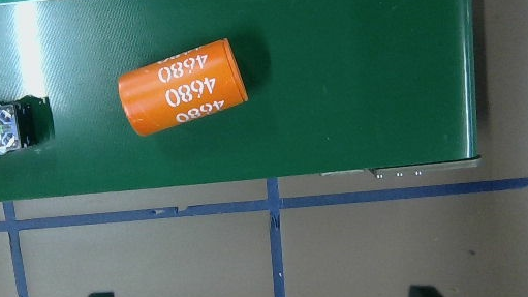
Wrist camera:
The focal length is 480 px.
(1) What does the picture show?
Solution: An orange cylinder printed with "4680" lies on a glossy dark-green surface, with a small black and silver object at the left edge and a beige floor with blue lines below.
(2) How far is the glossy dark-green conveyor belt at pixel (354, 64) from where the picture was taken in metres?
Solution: 0.346 meters
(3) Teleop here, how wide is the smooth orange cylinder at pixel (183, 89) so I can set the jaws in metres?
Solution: 0.045 meters
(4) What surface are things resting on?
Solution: They rest on a smooth, glossy dark-green surface above a beige floor with blue lines.
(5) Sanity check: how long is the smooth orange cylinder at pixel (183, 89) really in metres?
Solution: 0.082 meters
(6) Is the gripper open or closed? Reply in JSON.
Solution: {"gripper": "open"}
